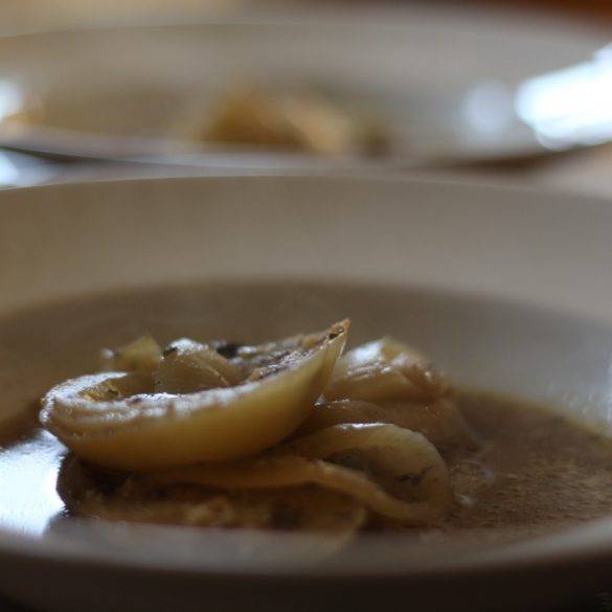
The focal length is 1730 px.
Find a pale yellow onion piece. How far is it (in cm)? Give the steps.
Pixel: (187, 415)
Endpoints: (49, 430), (321, 390)
Apparent size = sqrt((321 - 49)^2 + (430 - 390)^2) = 275 px
Real size: about 5.7 cm
Distance from the camera = focal length * real size / apparent size = 1730 * 5.7 / 275 = 35.9 cm
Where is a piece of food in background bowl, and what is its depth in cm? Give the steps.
Pixel: (292, 123)
Endpoints: (210, 113), (386, 136)
Apparent size = sqrt((386 - 210)^2 + (136 - 113)^2) = 177 px
Real size: about 6.9 cm
Distance from the camera = focal length * real size / apparent size = 1730 * 6.9 / 177 = 67.4 cm
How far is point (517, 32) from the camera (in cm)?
76.2
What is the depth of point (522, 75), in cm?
72.4
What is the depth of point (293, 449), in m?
0.368
